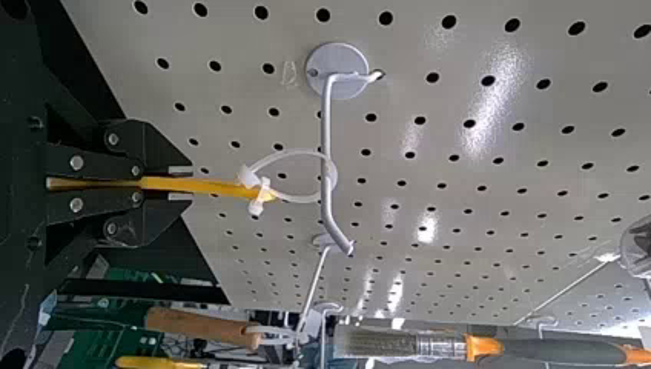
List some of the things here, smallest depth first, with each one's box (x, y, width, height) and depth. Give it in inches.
1. metal pegboard hook: [306, 43, 78, 212], 6.8 in
2. wooden handle tool: [144, 308, 119, 43], 10.1 in

